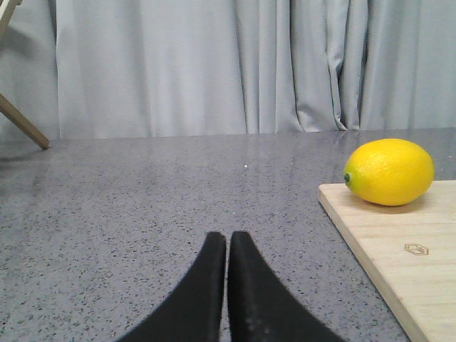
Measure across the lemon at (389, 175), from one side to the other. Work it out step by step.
True size ≈ 6.4 cm
Edge pixels: (389, 138), (389, 205)
Size in the image = 205 - 138 = 67 px
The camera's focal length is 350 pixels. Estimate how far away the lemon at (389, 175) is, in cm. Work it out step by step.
Depth = focal length * true size / size in the image = 350 * 6.4 / 67 = 33.4 cm
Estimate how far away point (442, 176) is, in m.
0.48
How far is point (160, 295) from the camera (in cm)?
25.6
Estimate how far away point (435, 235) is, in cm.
29.1
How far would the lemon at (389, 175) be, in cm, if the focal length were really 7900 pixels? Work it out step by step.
Depth = focal length * true size / size in the image = 7900 * 6.4 / 67 = 754.6 cm
